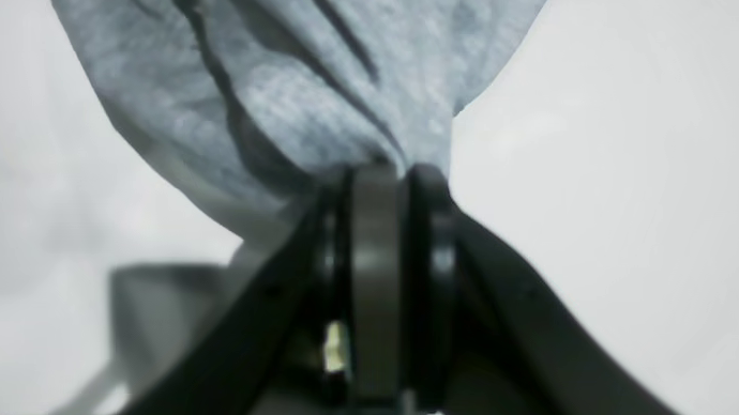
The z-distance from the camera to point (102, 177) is 23.8 centimeters.
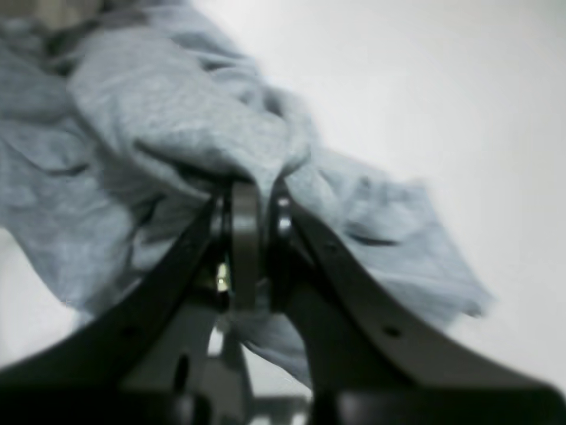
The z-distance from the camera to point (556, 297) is 38.2 centimeters.
